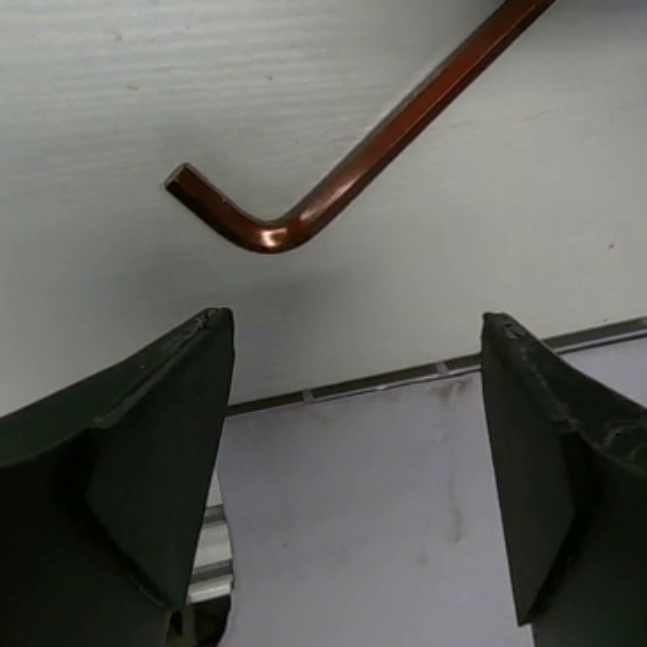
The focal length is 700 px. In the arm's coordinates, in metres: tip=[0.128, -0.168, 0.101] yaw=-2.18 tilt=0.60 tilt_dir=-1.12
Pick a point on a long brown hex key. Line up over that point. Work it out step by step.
Long brown hex key: at (280, 234)
Spot straight below the gripper: (278, 204)
Gap right in the picture ≈ -0.001 m
Gap up in the picture ≈ -0.009 m
Picture right, in the arm's axes = (cos(yaw), sin(yaw)) = (cos(-2.18), sin(-2.18)) = (-0.572, -0.820)
Picture up, in the arm's axes = (-sin(yaw), cos(yaw)) = (0.820, -0.572)
Move = gap right × picture right + gap up × picture up = -0.001 × (-0.572, -0.820) + (-0.009) × (0.820, -0.572) = (-0.007, 0.006) m
Target = tip + move = (0.128, -0.168) + (-0.007, 0.006) = (0.121, -0.162) m
Length of the move = √((-0.007)² + 0.006²) = 0.009 m
Lined up before the move (within 0.02 m)? 0.009 < 0.02, so yes
